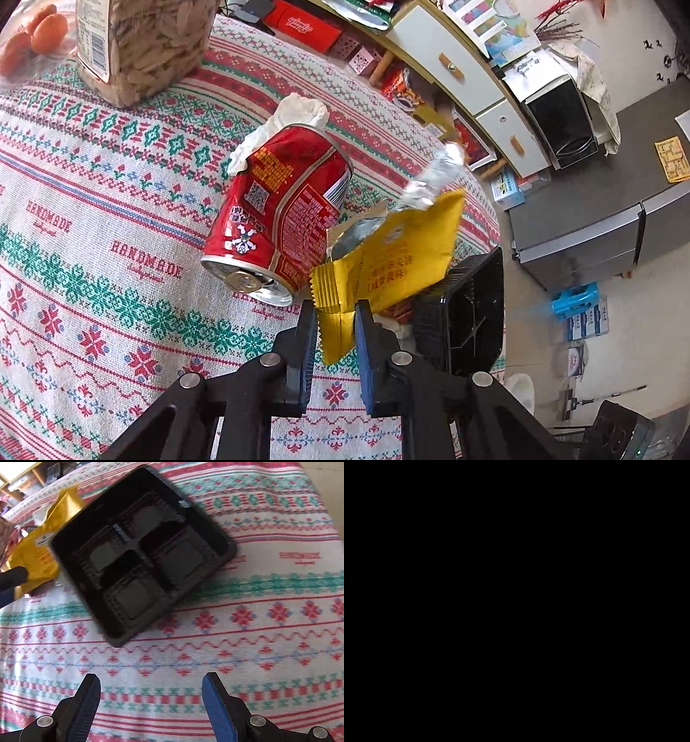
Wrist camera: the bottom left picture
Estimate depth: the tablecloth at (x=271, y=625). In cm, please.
14 cm
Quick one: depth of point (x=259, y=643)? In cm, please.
14 cm
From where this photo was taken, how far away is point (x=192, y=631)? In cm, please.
16 cm
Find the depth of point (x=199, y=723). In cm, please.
13 cm
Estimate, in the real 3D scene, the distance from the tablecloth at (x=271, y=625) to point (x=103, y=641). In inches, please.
6 in
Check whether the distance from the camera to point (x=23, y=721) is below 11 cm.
nope
